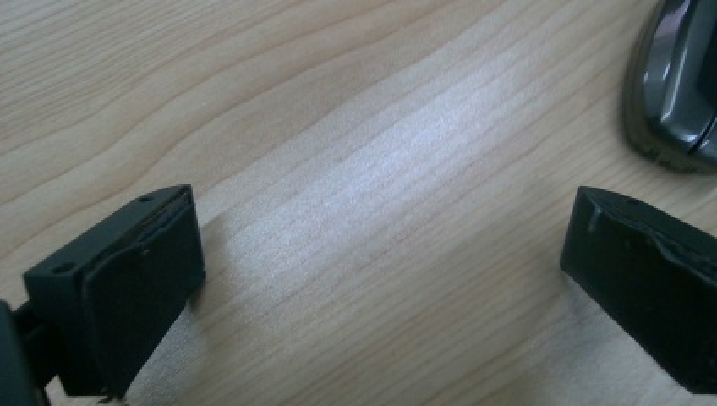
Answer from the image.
[request] The fob @ (682, 80) closer than 4.4 centimetres to the lens? Answer yes or no.
[reply] No.
[request] How far back from the lens is pixel (355, 283), in cm? Roughly is fine. Answer in a sentence.
[reply] Its depth is about 10 centimetres.
[request] What's the camera depth reading for pixel (560, 315), in cm? Roughly is fine. Answer in a sentence.
[reply] Its depth is about 10 centimetres.
[request] Distance of pixel (163, 256) from the lens, in cm? Roughly is fine. Answer in a sentence.
[reply] Pixel (163, 256) sits about 7 centimetres away.
